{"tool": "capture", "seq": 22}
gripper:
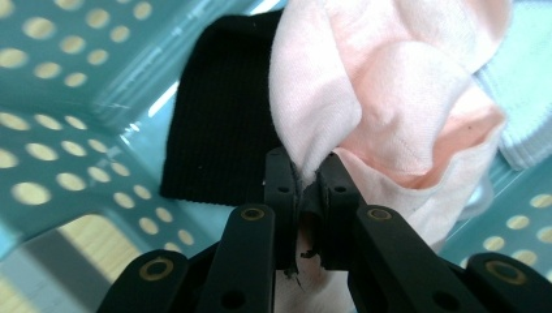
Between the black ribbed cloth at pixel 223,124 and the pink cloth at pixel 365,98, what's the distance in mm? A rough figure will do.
They're about 75 millimetres apart.
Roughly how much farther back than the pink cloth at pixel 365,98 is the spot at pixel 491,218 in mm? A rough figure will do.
By about 48 millimetres.
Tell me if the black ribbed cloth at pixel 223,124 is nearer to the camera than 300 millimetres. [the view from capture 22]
Yep
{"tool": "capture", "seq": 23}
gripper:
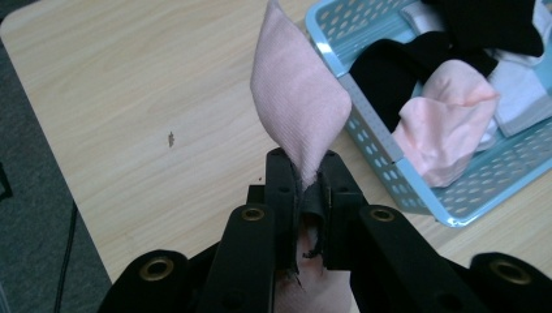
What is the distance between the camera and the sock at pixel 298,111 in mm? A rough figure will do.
I'd say 99 millimetres.
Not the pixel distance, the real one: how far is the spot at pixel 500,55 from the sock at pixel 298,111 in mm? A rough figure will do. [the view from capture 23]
Around 328 millimetres.
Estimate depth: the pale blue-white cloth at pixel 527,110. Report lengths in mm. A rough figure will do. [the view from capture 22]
Close to 140 millimetres.
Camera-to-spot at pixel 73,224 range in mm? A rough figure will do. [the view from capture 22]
I'd say 95 millimetres.
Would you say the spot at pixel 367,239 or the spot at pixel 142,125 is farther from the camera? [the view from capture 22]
The spot at pixel 142,125 is the more distant one.
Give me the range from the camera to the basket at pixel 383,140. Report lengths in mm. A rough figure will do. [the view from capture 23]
217 millimetres or so.
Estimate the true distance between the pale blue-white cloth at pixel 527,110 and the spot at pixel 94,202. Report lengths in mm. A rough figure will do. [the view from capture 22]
They're about 202 millimetres apart.
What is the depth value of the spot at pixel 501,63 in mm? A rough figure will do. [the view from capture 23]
Estimated at 304 millimetres.
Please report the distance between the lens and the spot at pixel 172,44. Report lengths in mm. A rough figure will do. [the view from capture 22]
148 millimetres from the camera.
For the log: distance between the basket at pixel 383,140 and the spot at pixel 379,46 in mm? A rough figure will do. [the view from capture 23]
I'd say 139 millimetres.
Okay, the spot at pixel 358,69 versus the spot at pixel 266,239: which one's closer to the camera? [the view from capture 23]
The spot at pixel 266,239 is closer to the camera.
